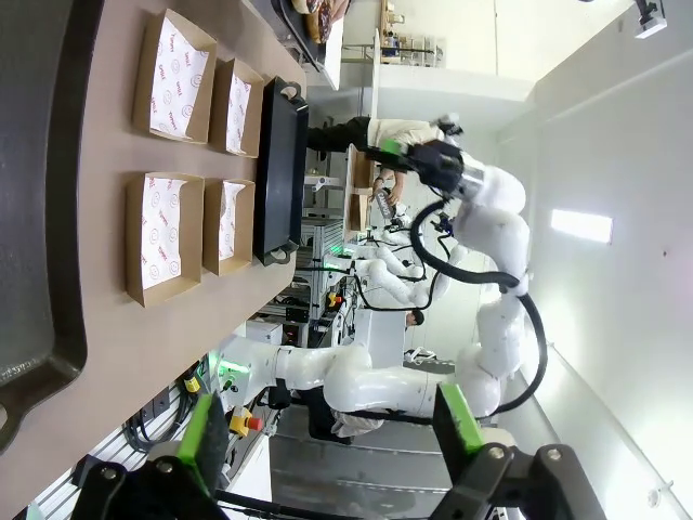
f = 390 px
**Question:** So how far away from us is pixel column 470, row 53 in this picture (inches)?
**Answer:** Approximately 159.1 in.

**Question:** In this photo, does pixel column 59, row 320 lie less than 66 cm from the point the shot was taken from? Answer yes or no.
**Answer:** Yes.

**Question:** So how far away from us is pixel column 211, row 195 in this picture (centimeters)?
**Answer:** Approximately 54.9 cm.

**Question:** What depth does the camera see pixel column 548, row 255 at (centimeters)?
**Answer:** Approximately 357.3 cm.

